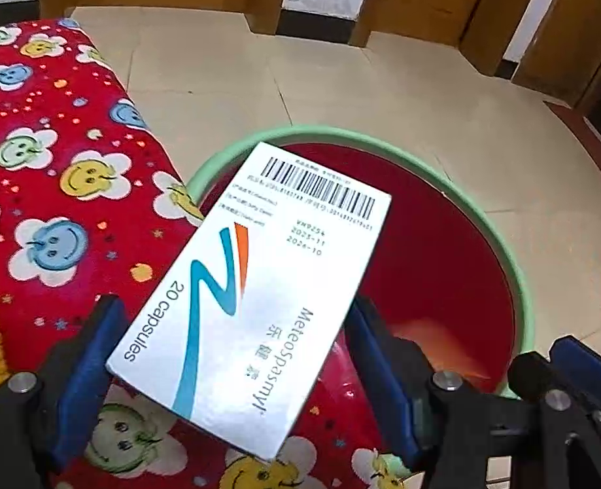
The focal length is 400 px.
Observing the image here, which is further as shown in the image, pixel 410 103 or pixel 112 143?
pixel 410 103

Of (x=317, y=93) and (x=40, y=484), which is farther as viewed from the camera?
(x=317, y=93)

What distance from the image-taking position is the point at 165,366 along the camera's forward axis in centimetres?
9.0

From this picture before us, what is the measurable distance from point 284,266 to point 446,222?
0.241 meters

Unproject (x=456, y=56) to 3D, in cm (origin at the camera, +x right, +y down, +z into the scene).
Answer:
(94.0, -103.6, 201.6)

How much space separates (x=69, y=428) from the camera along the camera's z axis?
64mm

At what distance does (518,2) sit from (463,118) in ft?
2.939

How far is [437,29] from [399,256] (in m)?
2.124

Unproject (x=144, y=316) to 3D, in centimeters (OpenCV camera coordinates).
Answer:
(-3.9, 1.9, 9.6)

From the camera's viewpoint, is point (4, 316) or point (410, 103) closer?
point (4, 316)

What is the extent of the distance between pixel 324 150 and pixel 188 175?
0.707m

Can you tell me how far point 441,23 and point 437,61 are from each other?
0.300 metres

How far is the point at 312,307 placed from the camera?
0.343 feet

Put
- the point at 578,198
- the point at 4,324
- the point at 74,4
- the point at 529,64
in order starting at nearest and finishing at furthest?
the point at 4,324, the point at 74,4, the point at 578,198, the point at 529,64

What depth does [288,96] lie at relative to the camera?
126.6 cm

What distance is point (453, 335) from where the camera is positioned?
0.983ft

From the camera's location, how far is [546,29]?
1.775 meters

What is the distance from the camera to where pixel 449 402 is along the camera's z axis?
0.238 feet

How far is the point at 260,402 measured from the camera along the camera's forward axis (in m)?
0.090

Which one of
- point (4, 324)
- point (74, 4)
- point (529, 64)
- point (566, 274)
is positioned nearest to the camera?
point (4, 324)

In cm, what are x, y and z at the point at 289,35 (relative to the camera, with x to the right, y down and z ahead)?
(-2.6, -87.8, 153.7)

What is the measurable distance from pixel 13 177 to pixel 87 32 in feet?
4.772

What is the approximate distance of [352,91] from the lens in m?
1.394
